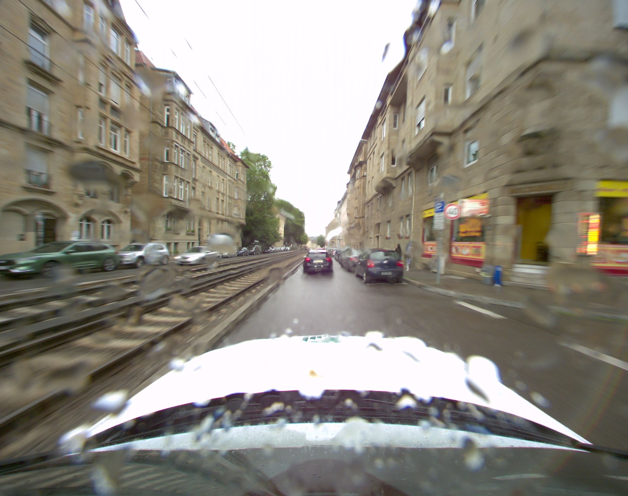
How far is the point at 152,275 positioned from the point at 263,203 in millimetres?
47353

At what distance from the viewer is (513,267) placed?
8869mm

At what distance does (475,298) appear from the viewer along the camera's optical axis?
655cm

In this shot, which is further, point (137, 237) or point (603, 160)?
point (137, 237)

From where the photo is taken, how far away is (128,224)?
20.0 meters

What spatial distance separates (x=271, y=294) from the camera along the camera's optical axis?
305 inches

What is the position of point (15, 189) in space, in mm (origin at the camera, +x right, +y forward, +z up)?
(-16128, 12509, 2977)

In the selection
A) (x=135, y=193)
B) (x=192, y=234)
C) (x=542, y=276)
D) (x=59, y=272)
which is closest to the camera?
(x=542, y=276)

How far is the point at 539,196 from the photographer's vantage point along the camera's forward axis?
8303 millimetres

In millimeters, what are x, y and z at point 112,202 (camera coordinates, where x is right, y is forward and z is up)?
(-16095, 18363, 3371)

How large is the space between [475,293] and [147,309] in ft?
28.8

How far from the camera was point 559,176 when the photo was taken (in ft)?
24.6

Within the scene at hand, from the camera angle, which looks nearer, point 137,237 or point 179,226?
point 137,237

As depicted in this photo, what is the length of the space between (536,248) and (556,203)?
6021 millimetres

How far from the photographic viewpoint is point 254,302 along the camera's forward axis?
6183 millimetres

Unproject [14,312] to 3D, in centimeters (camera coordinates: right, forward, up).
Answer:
(-675, 522, -144)

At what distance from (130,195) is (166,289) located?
55.5 ft

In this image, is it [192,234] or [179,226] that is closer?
[179,226]

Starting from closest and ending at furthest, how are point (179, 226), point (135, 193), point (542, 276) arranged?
point (542, 276), point (135, 193), point (179, 226)

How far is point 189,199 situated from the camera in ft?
89.5

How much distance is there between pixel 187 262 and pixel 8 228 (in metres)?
8.72

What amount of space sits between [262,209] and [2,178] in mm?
49582

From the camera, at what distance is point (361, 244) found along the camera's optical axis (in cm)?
3818
